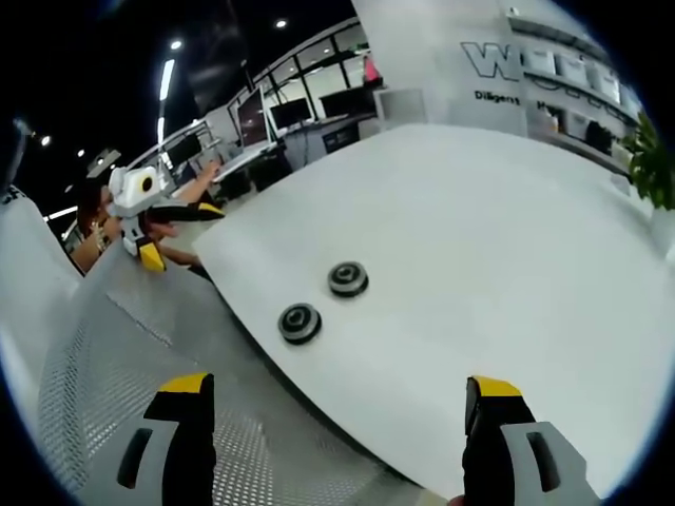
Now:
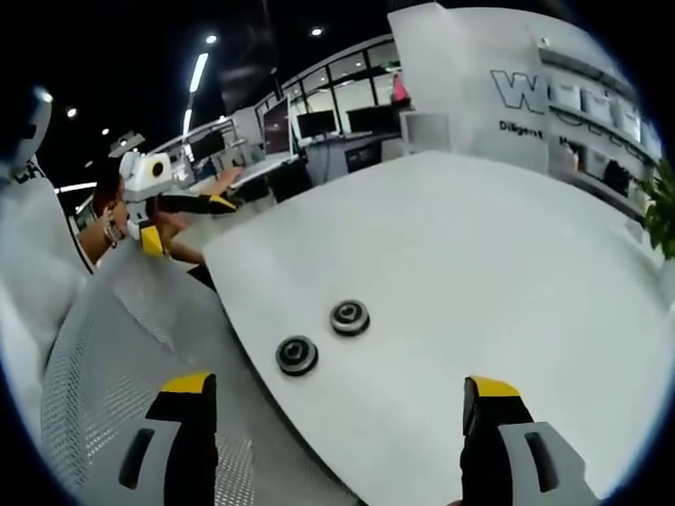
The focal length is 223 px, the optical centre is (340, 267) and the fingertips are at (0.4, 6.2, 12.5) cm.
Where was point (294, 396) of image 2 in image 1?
[301, 366]
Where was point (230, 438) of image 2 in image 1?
[237, 424]
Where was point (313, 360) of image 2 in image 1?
[316, 325]
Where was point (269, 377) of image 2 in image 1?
[272, 349]
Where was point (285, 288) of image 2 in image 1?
[279, 263]
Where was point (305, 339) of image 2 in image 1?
[306, 306]
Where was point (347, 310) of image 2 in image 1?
[344, 271]
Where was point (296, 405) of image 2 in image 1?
[304, 375]
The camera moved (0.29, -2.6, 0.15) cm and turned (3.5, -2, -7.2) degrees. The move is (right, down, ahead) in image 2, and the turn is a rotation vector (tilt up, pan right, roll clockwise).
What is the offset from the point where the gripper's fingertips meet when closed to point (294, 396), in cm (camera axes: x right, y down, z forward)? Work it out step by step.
Match in image 1: (301, 366)
Lens distortion: too large to triangulate
Estimated depth ≈ 18.8 cm
Right of the camera ≈ -4.4 cm
Down from the camera ≈ 12.6 cm
Offset = (right, down, depth) − fingertips = (-4.4, 12.6, 18.8) − (0.4, 6.2, 12.5) = (-4.8, 6.4, 6.3) cm
Between the fingers? no
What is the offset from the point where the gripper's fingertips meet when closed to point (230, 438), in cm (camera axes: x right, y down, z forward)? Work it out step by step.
Match in image 1: (237, 424)
Lens distortion: too large to triangulate
Estimated depth ≈ 14.2 cm
Right of the camera ≈ -10.2 cm
Down from the camera ≈ 15.7 cm
Offset = (right, down, depth) − fingertips = (-10.2, 15.7, 14.2) − (0.4, 6.2, 12.5) = (-10.6, 9.5, 1.7) cm
Between the fingers? no
